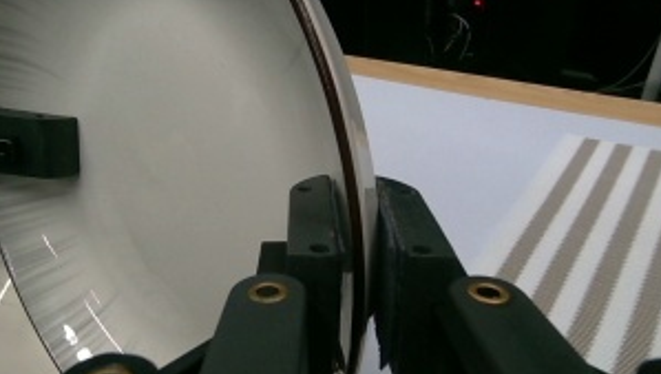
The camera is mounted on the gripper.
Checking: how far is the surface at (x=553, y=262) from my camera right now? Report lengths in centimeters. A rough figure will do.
29 cm

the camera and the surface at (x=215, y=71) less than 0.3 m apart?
yes

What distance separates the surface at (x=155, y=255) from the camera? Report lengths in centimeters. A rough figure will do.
17 cm

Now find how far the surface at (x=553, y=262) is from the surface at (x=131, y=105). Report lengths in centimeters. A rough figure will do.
24 cm

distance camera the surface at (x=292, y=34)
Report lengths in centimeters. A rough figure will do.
10 cm

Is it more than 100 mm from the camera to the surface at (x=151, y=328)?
yes

